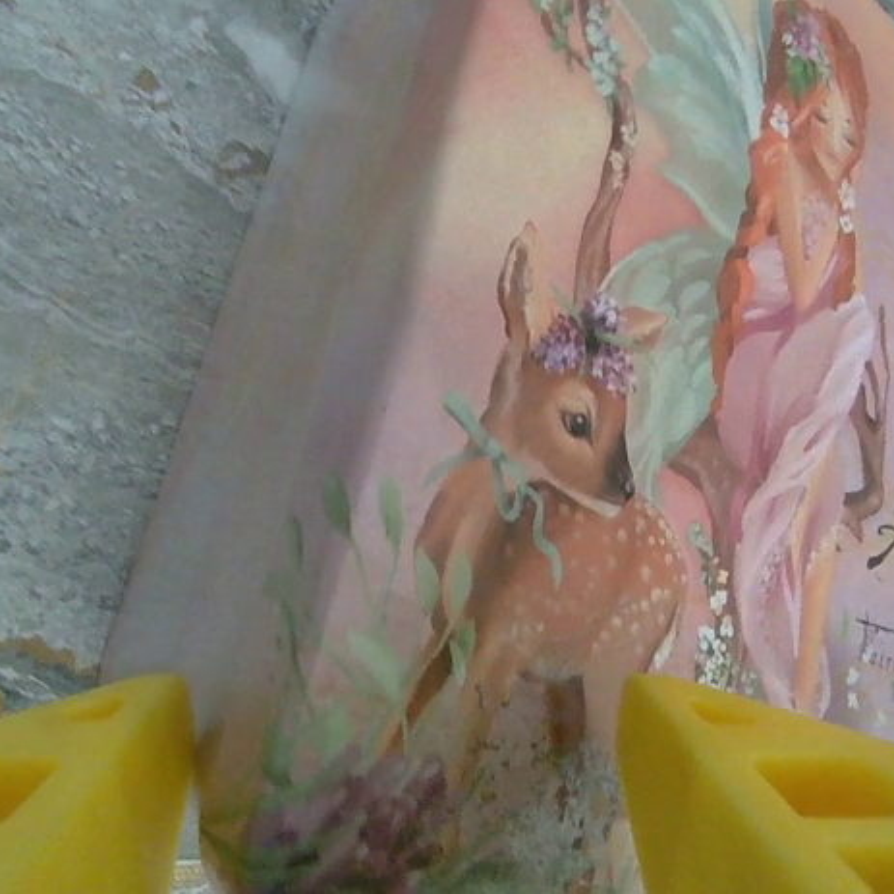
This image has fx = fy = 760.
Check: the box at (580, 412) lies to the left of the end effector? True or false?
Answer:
false
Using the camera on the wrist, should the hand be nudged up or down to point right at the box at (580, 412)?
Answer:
up
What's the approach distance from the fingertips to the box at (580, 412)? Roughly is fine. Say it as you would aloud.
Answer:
twenty-two millimetres
